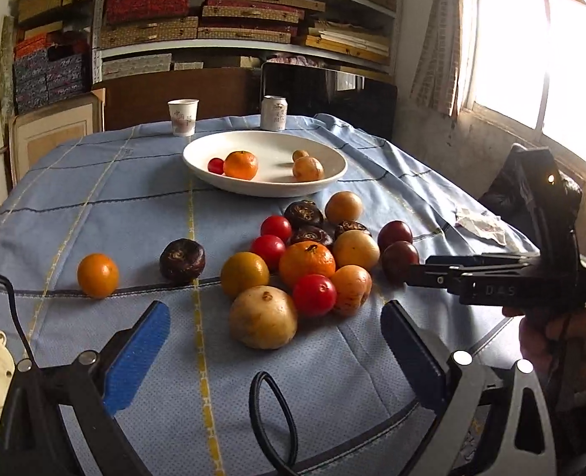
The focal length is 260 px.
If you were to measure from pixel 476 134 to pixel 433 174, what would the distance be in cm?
114.4

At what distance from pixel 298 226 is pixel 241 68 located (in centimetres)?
130.5

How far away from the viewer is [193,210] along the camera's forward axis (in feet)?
0.956

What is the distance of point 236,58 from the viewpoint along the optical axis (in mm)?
1190

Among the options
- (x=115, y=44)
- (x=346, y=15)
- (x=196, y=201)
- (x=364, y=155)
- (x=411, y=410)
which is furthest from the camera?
(x=346, y=15)

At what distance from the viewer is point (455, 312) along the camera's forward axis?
0.202 meters

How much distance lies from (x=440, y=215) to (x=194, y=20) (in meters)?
1.415

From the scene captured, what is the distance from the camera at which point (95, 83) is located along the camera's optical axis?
87.3 centimetres

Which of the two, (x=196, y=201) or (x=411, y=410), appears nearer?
(x=411, y=410)

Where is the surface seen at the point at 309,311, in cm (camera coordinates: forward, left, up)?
(16.9, -1.2, -4.9)

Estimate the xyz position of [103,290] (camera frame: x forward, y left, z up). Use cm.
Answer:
(16.2, 14.9, -4.3)

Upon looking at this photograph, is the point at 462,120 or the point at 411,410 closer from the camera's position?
the point at 411,410

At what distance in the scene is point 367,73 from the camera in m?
1.433

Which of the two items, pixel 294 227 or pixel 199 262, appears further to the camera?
pixel 294 227

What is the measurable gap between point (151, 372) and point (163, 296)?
2.74 inches

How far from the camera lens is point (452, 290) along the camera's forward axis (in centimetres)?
16.7

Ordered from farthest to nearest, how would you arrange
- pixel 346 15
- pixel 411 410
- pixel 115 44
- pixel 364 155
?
pixel 346 15 > pixel 115 44 > pixel 364 155 > pixel 411 410

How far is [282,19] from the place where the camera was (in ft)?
3.434

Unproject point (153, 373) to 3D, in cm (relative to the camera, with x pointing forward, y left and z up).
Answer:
(13.3, 8.8, -8.9)

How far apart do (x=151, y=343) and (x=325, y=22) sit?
1890 millimetres

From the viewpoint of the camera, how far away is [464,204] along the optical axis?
41.4 centimetres

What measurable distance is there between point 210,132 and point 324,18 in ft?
5.232

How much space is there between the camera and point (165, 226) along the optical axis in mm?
262
